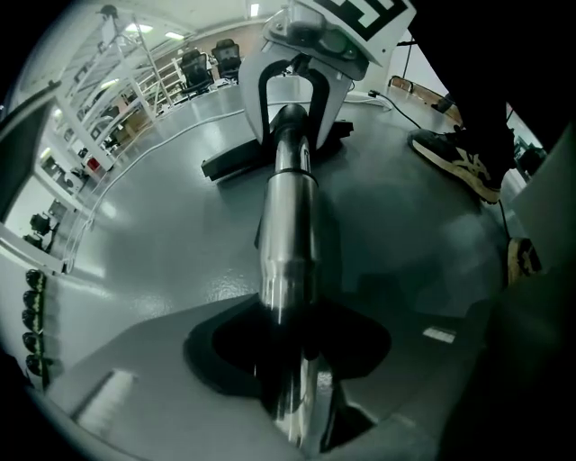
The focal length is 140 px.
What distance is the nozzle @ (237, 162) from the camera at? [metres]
0.181 metres.
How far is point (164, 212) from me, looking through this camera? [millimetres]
191 millimetres.
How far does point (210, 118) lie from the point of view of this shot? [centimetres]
40.6 centimetres.
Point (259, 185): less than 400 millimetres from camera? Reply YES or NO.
YES.
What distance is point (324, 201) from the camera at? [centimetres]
17.8 centimetres.
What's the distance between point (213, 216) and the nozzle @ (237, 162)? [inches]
3.4 inches.
